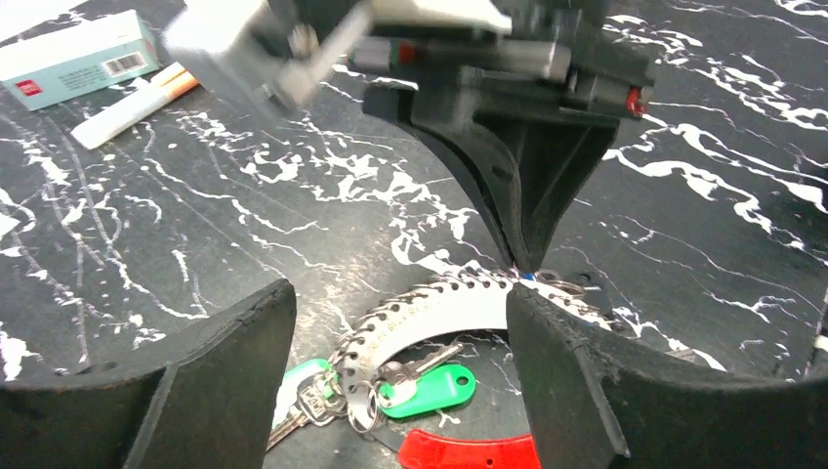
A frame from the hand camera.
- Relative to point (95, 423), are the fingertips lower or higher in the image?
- Higher
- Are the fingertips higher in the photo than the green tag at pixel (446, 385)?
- Yes
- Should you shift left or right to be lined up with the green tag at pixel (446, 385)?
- Right
